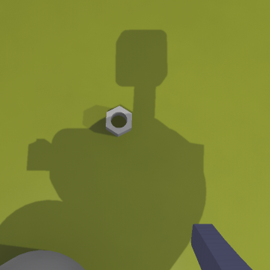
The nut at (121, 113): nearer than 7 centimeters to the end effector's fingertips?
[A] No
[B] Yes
A

